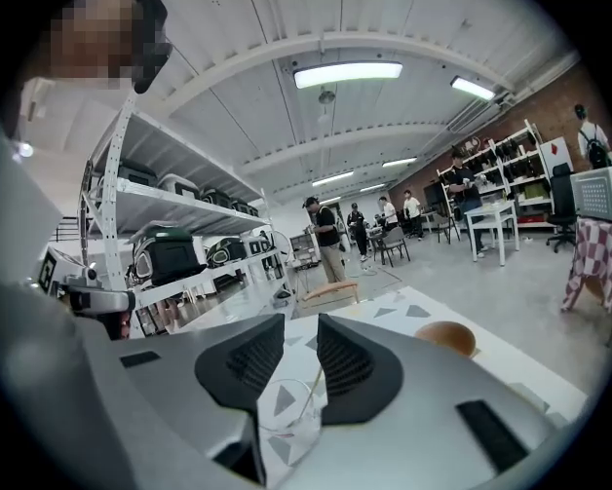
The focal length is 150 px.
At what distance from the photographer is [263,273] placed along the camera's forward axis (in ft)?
7.308

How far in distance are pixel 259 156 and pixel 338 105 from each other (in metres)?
1.697

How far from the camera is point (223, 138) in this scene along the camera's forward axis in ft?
5.770

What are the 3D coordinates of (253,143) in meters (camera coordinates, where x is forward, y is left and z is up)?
(2.127, 0.902, 1.741)

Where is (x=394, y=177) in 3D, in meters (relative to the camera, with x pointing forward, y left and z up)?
(4.405, -3.112, 2.350)

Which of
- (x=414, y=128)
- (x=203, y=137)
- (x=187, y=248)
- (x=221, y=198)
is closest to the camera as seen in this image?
(x=187, y=248)

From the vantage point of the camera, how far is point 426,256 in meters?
2.520

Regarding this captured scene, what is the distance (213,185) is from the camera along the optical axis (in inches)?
50.95

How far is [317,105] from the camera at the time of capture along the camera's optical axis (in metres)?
1.620

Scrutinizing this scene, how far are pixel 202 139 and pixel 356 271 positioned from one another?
375.1cm

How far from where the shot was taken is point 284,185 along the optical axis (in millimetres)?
4213

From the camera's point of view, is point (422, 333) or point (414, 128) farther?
point (414, 128)

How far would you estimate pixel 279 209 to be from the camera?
458.9cm

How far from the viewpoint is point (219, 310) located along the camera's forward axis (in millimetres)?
1249

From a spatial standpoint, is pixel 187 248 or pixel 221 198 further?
pixel 221 198

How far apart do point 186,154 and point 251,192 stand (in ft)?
3.493

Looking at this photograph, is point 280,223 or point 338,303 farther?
point 280,223

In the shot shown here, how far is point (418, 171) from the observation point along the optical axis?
12.982 ft

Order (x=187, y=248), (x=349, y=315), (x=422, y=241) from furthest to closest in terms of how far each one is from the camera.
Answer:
(x=422, y=241), (x=187, y=248), (x=349, y=315)

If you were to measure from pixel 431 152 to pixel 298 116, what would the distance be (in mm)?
4516

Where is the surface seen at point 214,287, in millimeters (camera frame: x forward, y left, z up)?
(3389, 2366, -1131)

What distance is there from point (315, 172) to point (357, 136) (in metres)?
1.708

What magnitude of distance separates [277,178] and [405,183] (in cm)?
452.4
